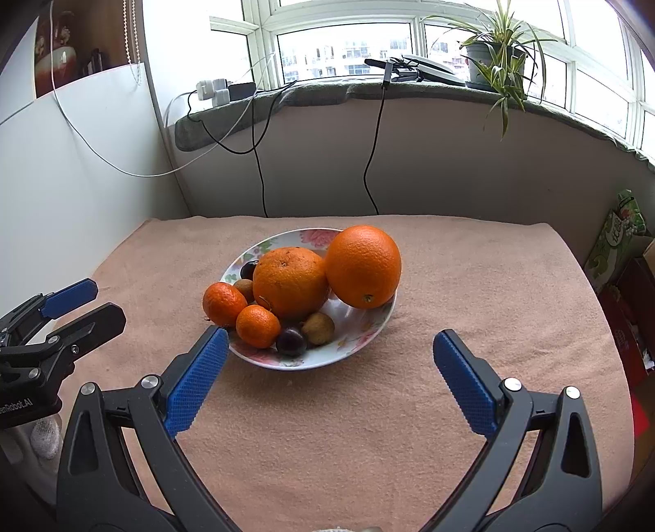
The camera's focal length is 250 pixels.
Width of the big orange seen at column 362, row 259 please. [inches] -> 2.4 in
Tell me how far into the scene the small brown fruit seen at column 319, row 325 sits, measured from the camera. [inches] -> 7.8 in
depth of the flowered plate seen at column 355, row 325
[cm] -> 21.0 cm
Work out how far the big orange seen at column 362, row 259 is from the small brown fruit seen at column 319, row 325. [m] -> 0.064 m
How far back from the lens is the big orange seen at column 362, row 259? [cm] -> 18.3 cm
